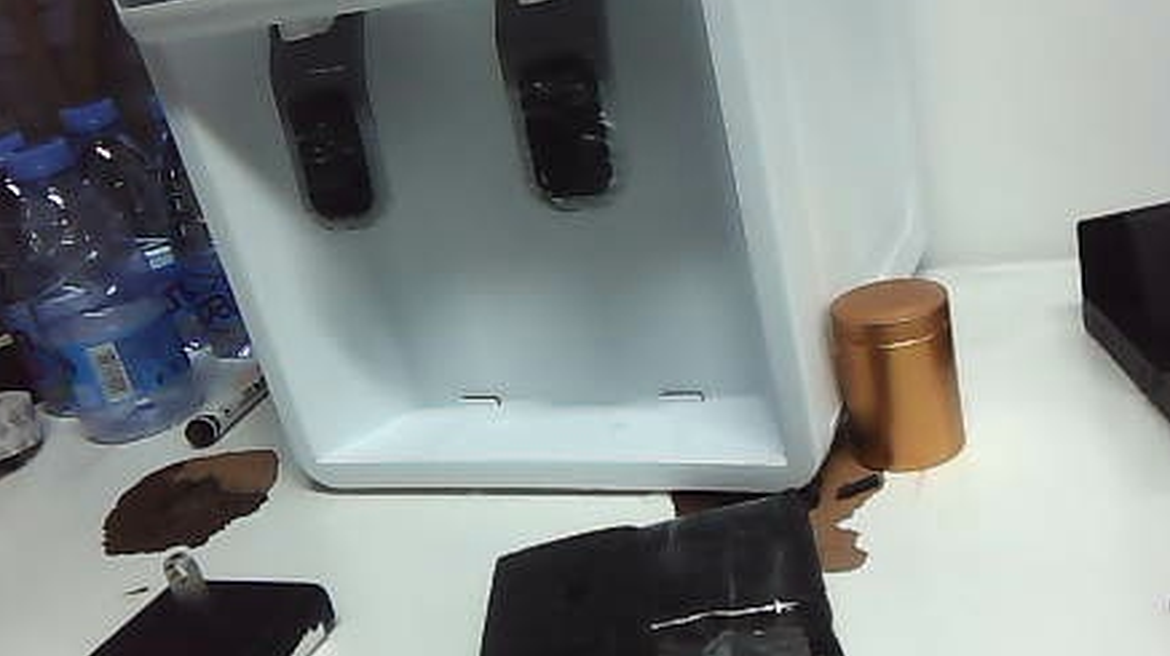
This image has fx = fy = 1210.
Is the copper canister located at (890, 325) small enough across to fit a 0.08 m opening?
yes
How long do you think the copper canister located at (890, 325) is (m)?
0.072
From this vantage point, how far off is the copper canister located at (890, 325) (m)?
0.448
